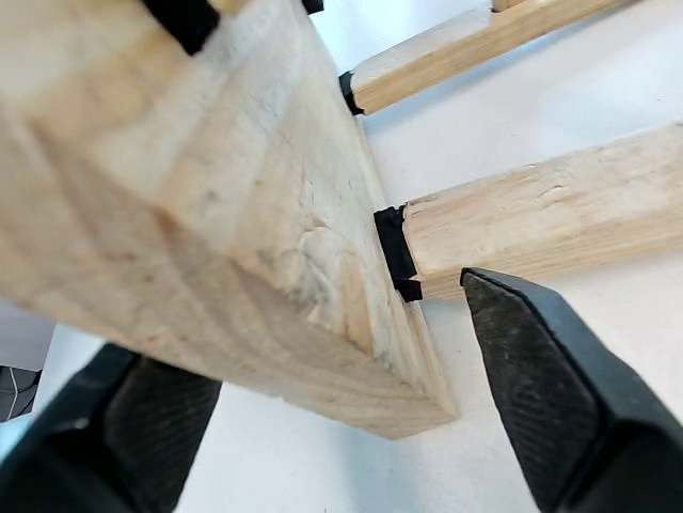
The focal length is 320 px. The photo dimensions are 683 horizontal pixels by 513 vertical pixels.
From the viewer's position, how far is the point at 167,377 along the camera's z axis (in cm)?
6.3

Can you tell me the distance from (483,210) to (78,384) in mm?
113

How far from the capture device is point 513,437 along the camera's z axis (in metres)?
0.072

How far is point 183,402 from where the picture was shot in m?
0.066

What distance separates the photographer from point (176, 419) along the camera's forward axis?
65 millimetres

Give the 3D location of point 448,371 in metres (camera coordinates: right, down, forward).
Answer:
(0.036, 0.037, 0.116)

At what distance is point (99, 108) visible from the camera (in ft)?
0.131

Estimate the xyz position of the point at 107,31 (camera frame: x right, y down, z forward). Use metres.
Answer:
(-0.035, -0.034, 0.046)

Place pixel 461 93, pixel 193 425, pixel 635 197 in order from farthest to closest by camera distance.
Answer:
pixel 461 93, pixel 635 197, pixel 193 425

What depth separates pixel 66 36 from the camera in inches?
1.57

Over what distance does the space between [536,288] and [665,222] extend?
6.0 centimetres

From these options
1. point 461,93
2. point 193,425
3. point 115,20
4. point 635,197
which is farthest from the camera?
point 461,93

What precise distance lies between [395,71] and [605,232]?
0.150m

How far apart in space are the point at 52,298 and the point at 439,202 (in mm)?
106

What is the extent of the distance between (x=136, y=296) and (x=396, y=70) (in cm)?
19.8

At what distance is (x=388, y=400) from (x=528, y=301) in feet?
0.133

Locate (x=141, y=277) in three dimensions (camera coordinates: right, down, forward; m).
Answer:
(-0.029, 0.001, 0.046)

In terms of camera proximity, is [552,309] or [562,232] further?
[562,232]

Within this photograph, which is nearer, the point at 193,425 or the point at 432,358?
the point at 193,425

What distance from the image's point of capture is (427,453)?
10.8 cm

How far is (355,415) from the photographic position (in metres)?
0.087

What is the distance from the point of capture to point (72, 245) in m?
0.041

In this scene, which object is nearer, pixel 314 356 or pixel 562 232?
pixel 314 356
